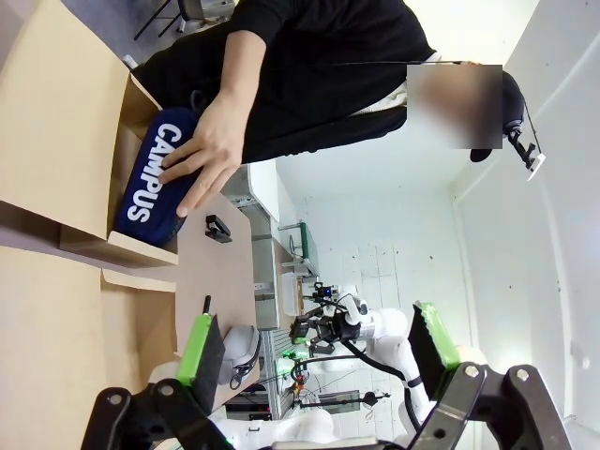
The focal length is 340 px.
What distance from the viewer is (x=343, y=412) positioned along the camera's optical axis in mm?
2699

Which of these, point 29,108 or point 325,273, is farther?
point 325,273

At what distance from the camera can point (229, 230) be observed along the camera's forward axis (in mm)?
951

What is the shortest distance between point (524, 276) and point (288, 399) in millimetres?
2100

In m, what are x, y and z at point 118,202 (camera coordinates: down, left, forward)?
(-0.044, 0.291, 0.493)

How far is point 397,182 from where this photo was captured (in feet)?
11.899

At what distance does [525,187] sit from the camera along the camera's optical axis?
2330 millimetres

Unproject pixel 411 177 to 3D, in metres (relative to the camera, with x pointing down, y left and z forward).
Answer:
(-0.574, -1.219, 3.563)

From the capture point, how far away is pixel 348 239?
11.850 feet

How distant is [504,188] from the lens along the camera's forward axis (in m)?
2.644

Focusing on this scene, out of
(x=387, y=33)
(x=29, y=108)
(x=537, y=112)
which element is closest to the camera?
(x=29, y=108)

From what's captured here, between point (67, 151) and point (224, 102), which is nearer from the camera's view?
point (67, 151)

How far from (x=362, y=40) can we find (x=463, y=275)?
325.9 centimetres

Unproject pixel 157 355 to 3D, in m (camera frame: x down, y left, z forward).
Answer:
(0.199, 0.224, 0.482)

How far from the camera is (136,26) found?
163.9cm

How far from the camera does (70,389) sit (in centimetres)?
23.7

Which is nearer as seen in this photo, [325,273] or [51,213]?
[51,213]

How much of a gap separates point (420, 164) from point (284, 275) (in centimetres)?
204.1

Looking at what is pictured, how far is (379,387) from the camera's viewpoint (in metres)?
2.918

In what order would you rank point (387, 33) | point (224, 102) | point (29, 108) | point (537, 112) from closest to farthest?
point (29, 108) < point (224, 102) < point (387, 33) < point (537, 112)

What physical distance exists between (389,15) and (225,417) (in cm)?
126.2

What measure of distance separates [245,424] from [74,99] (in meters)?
1.013

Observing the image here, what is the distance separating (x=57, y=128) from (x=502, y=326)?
331.4cm
